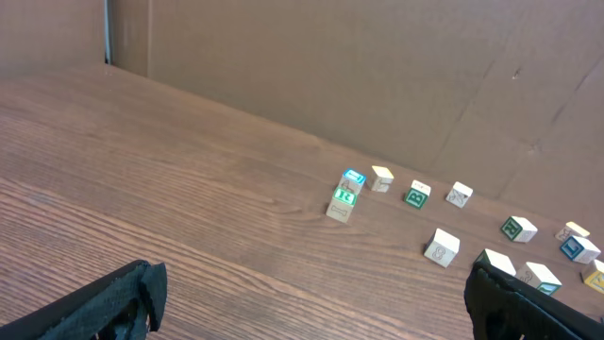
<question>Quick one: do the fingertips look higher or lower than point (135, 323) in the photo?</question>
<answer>higher</answer>
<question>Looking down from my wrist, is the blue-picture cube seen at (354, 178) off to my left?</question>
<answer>no</answer>
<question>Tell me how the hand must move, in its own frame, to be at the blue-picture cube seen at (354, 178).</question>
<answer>7.7 cm right, 13.8 cm down, 33.4 cm forward</answer>
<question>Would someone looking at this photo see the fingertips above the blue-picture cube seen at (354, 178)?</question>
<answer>no</answer>
